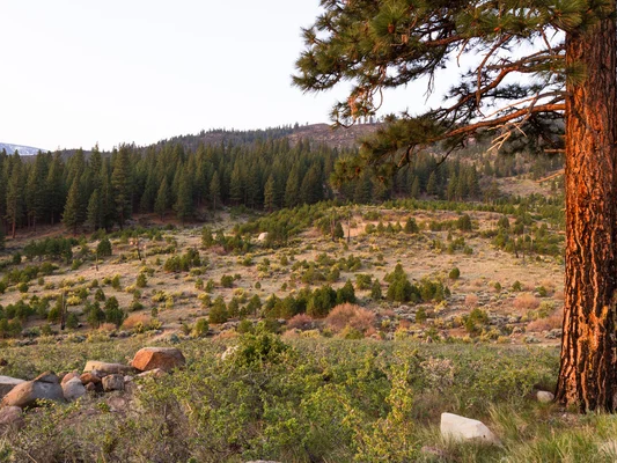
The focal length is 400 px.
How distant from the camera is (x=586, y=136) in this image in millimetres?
3781

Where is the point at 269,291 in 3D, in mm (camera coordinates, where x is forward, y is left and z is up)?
(22626, 2231, -3397)

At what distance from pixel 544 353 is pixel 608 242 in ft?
12.6

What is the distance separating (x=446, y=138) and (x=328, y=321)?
12.9 metres

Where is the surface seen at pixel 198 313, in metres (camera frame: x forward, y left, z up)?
(19.41, 5.34, -3.97)

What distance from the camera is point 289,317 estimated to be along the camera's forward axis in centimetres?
1768

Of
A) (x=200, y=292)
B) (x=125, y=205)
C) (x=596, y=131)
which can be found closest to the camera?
(x=596, y=131)

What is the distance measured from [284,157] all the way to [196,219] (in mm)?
26992

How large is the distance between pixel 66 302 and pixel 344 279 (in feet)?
49.9

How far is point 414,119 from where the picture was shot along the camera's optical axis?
4.80 m

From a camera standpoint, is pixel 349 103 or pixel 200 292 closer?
pixel 349 103

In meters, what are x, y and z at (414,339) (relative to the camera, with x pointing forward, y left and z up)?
(12.26, -3.32, -3.37)

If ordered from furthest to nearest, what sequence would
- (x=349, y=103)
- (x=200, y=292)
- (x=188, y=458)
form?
(x=200, y=292), (x=349, y=103), (x=188, y=458)

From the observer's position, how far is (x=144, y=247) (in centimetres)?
3569

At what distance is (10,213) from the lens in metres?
47.6

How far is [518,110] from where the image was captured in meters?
4.16

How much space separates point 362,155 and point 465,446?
3.26m

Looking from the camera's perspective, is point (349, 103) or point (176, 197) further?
point (176, 197)

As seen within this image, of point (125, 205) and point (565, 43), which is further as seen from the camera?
point (125, 205)

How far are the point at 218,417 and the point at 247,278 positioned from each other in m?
23.2

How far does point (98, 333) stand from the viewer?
15934 mm

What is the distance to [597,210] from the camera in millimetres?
3703

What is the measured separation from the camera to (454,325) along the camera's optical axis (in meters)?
15.7
